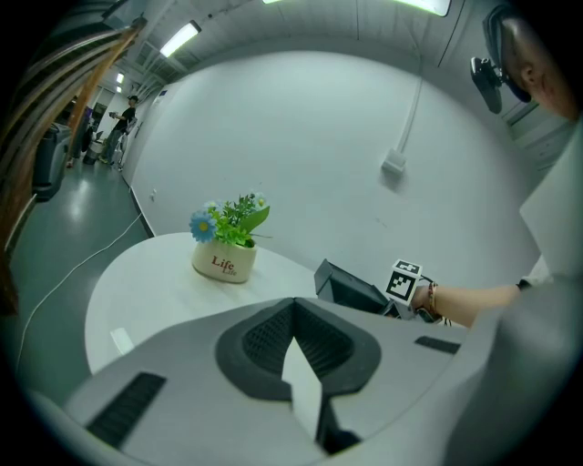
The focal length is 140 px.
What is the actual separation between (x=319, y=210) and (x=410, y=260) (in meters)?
0.45

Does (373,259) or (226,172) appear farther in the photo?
(226,172)

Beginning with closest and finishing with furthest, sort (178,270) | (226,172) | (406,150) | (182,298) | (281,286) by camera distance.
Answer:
(182,298)
(178,270)
(281,286)
(406,150)
(226,172)

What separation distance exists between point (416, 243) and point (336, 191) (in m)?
0.41

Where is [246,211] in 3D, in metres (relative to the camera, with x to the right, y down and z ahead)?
(-0.083, -0.037, 0.244)

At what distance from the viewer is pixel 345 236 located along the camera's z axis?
21.53 inches

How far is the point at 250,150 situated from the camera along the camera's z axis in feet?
2.20

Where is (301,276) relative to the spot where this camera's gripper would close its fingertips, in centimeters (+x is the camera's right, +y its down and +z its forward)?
(2.4, 9.5, 33.4)

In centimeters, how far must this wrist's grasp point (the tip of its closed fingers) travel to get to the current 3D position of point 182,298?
17.5

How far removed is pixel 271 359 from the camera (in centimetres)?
7.0

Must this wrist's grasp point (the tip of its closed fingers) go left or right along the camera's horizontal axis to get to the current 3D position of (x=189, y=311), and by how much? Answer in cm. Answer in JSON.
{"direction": "left", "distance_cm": 14.5}

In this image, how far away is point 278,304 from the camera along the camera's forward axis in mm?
95

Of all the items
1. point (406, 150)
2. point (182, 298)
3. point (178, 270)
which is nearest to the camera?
point (182, 298)

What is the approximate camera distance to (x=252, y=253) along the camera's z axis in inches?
10.28

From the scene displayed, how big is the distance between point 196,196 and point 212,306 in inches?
34.14

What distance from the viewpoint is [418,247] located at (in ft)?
1.51

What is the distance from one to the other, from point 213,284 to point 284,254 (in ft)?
1.35

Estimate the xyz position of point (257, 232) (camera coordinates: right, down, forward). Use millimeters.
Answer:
(-165, 4, 652)

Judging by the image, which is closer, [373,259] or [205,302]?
[205,302]

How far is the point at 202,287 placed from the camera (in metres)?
0.20

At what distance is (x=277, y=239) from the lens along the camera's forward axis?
62.6cm

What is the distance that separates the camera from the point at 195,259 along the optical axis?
0.22 m

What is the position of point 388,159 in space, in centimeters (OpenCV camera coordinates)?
(40.0, -29.8, 46.0)

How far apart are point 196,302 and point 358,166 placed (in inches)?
26.94

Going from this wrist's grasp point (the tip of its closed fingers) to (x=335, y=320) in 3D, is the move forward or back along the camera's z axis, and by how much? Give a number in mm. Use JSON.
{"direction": "back", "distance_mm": 38}

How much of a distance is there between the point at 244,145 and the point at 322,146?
1.418 ft

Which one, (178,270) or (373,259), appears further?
(373,259)
